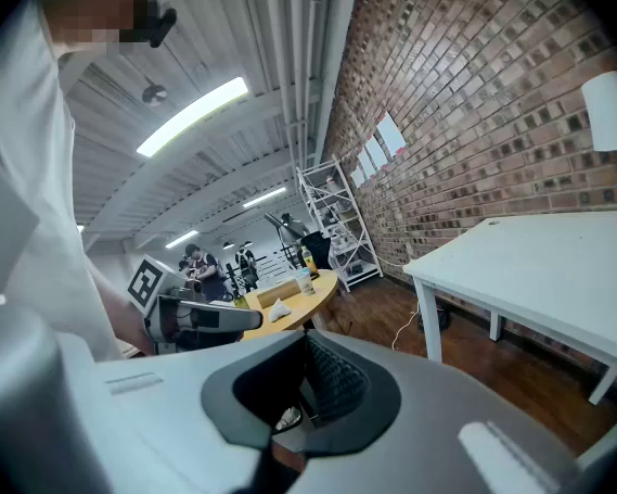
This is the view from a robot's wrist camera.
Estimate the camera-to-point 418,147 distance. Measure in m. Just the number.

0.87

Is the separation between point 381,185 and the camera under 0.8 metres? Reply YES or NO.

NO

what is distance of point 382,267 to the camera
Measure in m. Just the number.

2.37

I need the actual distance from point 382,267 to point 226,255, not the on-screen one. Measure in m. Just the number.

4.18

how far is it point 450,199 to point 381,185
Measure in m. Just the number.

0.82

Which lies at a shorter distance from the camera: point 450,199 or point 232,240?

point 450,199

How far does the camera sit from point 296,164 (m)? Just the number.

3.52

